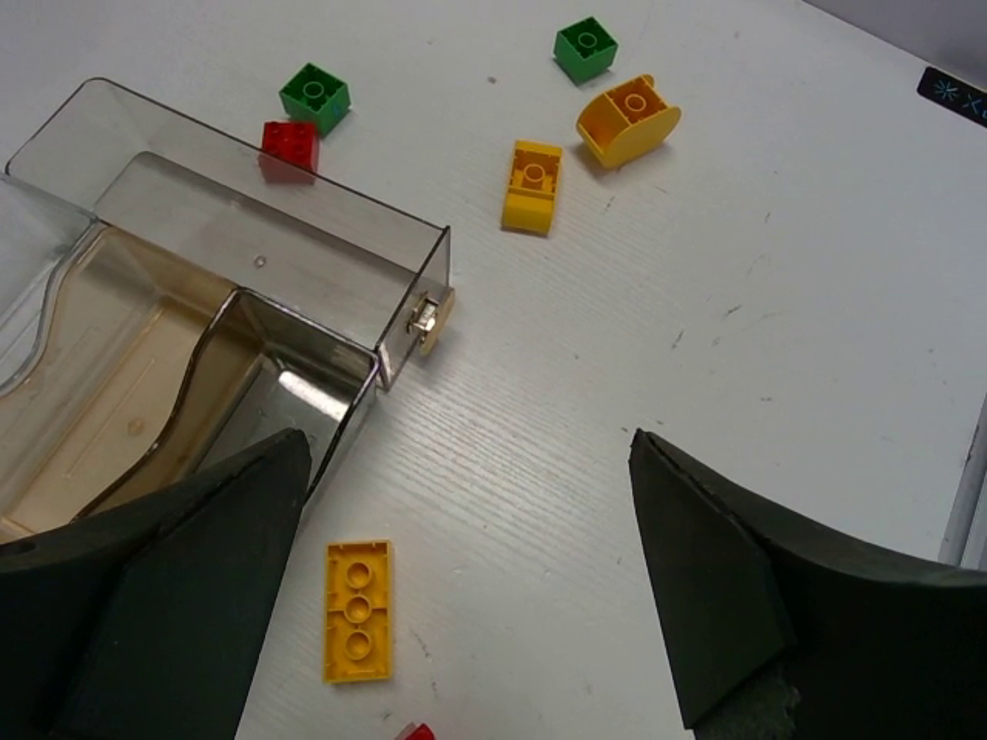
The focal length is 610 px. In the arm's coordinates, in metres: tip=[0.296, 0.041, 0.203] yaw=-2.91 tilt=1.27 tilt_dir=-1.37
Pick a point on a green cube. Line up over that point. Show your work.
Green cube: at (315, 93)
Where the gripper would land: (452, 539)
Gap right in the picture ≈ -0.100 m
Gap up in the picture ≈ 0.286 m
Picture right, in the arm's axes = (cos(yaw), sin(yaw)) = (cos(-2.91), sin(-2.91)) = (-0.973, -0.230)
Picture up, in the arm's axes = (-sin(yaw), cos(yaw)) = (0.230, -0.973)
Move = gap right × picture right + gap up × picture up = -0.100 × (-0.973, -0.230) + 0.286 × (0.230, -0.973) = (0.163, -0.255) m
New position = tip + move = (0.296, 0.041) + (0.163, -0.255) = (0.459, -0.214) m
Length of the move = √(0.163² + (-0.255)²) = 0.303 m
Lined up before the move (within 0.02 m)? 0.303 ≥ 0.02, so no
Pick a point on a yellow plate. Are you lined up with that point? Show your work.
Yellow plate: at (358, 609)
Where the gripper would land: (452, 539)
Gap right in the picture ≈ -0.046 m
Gap up in the picture ≈ -0.037 m
Picture right, in the arm's axes = (cos(yaw), sin(yaw)) = (cos(-2.91), sin(-2.91)) = (-0.973, -0.230)
Picture up, in the arm's axes = (-sin(yaw), cos(yaw)) = (0.230, -0.973)
Move = gap right × picture right + gap up × picture up = -0.046 × (-0.973, -0.230) + (-0.037) × (0.230, -0.973) = (0.036, 0.047) m
New position = tip + move = (0.296, 0.041) + (0.036, 0.047) = (0.332, 0.088) m
Length of the move = √(0.036² + 0.047²) = 0.059 m
Lined up (within 0.02 m)? 0.059 ≥ 0.02, so no
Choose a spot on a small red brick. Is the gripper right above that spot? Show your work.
Small red brick: at (290, 144)
Where the gripper would land: (452, 539)
Gap right in the picture ≈ -0.110 m
Gap up in the picture ≈ 0.239 m
Picture right, in the arm's axes = (cos(yaw), sin(yaw)) = (cos(-2.91), sin(-2.91)) = (-0.973, -0.230)
Picture up, in the arm's axes = (-sin(yaw), cos(yaw)) = (0.230, -0.973)
Move = gap right × picture right + gap up × picture up = -0.110 × (-0.973, -0.230) + 0.239 × (0.230, -0.973) = (0.162, -0.207) m
New position = tip + move = (0.296, 0.041) + (0.162, -0.207) = (0.458, -0.166) m
Length of the move = √(0.162² + (-0.207)²) = 0.263 m
Lined up (within 0.02 m)? 0.263 ≥ 0.02, so no
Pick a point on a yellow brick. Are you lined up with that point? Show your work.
Yellow brick: at (532, 185)
Where the gripper would land: (452, 539)
Gap right in the picture ≈ 0.044 m
Gap up in the picture ≈ 0.218 m
Picture right, in the arm's axes = (cos(yaw), sin(yaw)) = (cos(-2.91), sin(-2.91)) = (-0.973, -0.230)
Picture up, in the arm's axes = (-sin(yaw), cos(yaw)) = (0.230, -0.973)
Move = gap right × picture right + gap up × picture up = 0.044 × (-0.973, -0.230) + 0.218 × (0.230, -0.973) = (0.007, -0.222) m
New position = tip + move = (0.296, 0.041) + (0.007, -0.222) = (0.303, -0.181) m
Length of the move = √(0.007² + (-0.222)²) = 0.222 m
Lined up (within 0.02 m)? 0.222 ≥ 0.02, so no
